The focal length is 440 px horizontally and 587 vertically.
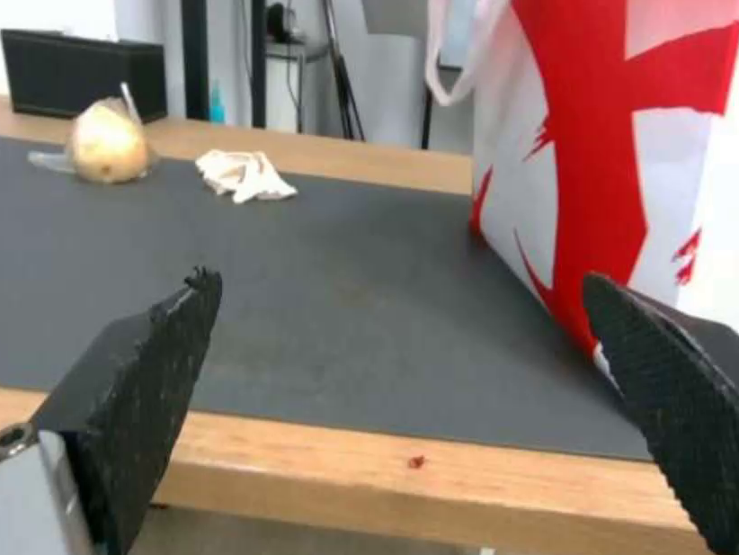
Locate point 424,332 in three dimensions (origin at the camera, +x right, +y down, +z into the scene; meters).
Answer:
(0.039, 0.029, 0.312)

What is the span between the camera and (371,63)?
2666mm

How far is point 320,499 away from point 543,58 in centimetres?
24.6

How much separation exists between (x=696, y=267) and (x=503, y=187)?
15.8 centimetres

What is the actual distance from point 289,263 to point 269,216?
0.098 meters

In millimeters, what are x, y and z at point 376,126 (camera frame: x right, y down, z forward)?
(42, -717, 2781)

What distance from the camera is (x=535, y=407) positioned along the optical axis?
0.835 feet

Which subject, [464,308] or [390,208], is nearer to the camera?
[464,308]

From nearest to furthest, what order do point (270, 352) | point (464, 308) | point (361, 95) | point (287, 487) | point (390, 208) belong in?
1. point (287, 487)
2. point (270, 352)
3. point (464, 308)
4. point (390, 208)
5. point (361, 95)

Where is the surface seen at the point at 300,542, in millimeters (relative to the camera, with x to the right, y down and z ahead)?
(-163, 472, 1027)

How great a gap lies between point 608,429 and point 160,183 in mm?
468

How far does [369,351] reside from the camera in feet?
0.945

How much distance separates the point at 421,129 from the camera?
2767mm

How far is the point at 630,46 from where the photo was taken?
0.228 metres

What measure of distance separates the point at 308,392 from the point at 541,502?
0.418ft

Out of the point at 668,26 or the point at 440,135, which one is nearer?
the point at 668,26

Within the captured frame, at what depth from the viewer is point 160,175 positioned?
0.510 metres

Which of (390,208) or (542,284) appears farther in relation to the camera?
(390,208)

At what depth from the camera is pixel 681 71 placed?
210 millimetres

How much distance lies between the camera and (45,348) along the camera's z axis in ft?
0.850

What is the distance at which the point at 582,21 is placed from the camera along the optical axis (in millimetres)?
252

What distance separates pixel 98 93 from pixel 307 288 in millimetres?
592

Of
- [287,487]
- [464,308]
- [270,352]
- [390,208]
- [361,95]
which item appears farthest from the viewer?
[361,95]
